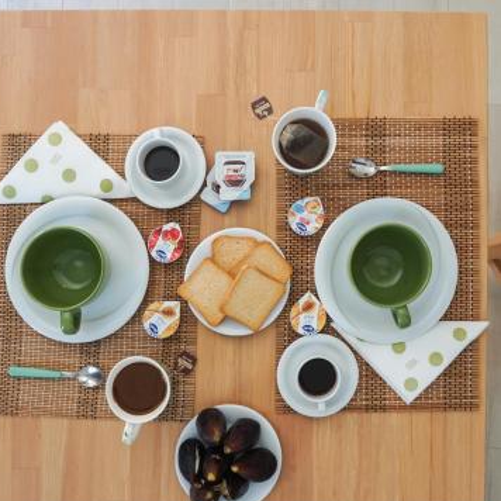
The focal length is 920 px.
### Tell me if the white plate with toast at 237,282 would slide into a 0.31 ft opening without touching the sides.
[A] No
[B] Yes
[A]

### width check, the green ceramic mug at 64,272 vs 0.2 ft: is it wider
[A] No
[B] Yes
[B]

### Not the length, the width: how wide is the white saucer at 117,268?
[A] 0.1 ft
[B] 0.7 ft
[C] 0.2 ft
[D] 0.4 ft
[B]

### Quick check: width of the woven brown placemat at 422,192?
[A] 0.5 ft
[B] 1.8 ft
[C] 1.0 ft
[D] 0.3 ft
[C]

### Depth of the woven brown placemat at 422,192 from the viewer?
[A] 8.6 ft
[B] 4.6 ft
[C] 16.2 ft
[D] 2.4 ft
[B]

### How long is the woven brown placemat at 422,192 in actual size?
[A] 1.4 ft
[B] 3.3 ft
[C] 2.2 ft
[A]

